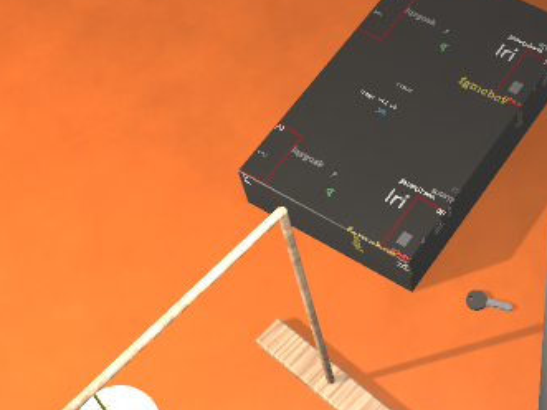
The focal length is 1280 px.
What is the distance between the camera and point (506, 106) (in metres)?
1.184

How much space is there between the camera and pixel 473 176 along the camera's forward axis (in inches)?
45.47

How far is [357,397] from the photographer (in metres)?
1.104

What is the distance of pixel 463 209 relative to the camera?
46.27 inches

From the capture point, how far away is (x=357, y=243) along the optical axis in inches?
45.29

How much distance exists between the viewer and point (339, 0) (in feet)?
4.442

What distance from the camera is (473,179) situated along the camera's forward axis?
115.9 cm

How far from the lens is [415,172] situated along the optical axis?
1.161 m
